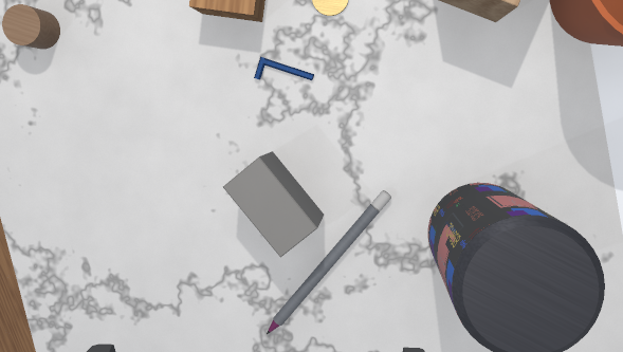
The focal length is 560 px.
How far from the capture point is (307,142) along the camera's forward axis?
1.214 feet

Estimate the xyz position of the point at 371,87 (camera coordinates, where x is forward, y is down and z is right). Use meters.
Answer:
(0.361, -0.057, 0.039)

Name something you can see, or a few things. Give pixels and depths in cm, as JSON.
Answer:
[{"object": "hex key", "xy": [280, 68], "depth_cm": 36.3}, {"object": "block", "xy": [275, 203], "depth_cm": 33.0}, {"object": "pen", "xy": [330, 260], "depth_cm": 37.0}, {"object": "can", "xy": [514, 272], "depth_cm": 24.4}]

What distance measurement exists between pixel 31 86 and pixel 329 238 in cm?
22.8

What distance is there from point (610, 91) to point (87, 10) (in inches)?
13.47

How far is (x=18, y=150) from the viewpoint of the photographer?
39.3cm

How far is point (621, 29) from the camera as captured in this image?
25.5 centimetres

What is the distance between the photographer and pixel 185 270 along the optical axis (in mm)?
389

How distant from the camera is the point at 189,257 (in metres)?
0.39

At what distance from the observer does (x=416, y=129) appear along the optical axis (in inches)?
14.23

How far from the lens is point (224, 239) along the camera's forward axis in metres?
0.38

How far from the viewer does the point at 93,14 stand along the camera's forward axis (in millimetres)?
376

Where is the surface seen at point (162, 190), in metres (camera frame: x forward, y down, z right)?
(0.385, 0.010, -0.101)
